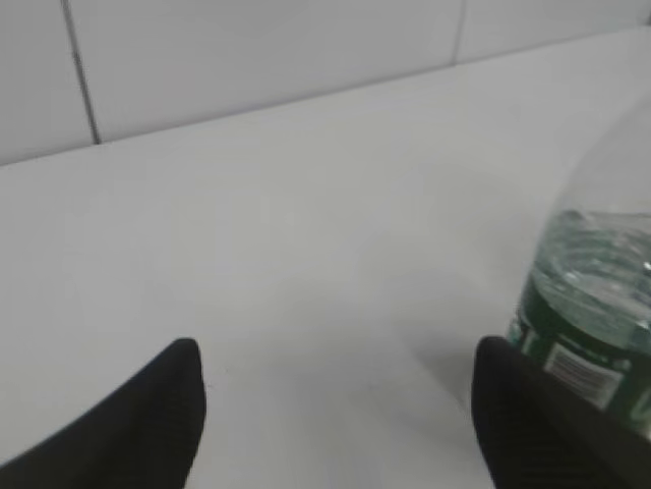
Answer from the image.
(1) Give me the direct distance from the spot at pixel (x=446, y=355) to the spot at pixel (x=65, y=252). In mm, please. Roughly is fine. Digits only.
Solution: 233
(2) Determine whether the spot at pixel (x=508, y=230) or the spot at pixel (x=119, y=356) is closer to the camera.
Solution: spot at pixel (x=119, y=356)
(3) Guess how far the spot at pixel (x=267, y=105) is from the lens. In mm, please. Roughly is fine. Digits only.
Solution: 499
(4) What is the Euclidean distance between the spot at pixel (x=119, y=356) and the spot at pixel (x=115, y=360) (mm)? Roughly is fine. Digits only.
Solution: 3
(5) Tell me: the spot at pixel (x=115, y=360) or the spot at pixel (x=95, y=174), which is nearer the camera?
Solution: spot at pixel (x=115, y=360)
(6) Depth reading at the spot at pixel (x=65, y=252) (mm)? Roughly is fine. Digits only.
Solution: 310
